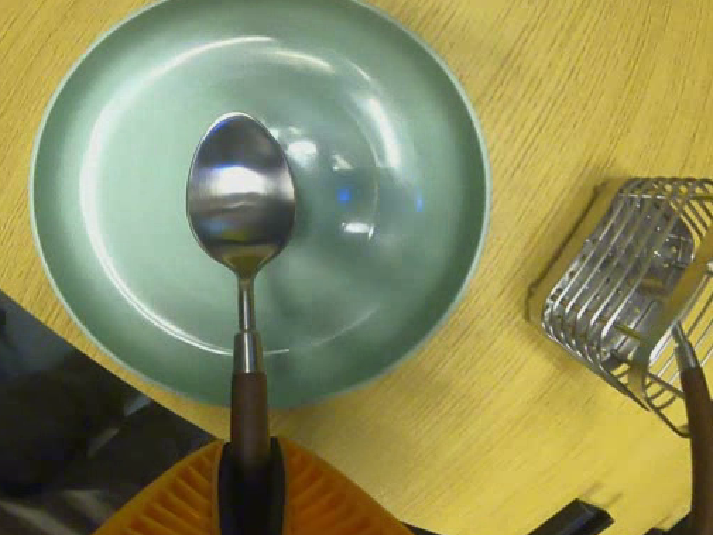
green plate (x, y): (132, 91)
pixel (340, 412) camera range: 9 in
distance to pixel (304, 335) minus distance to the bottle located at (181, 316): can't see any bottle
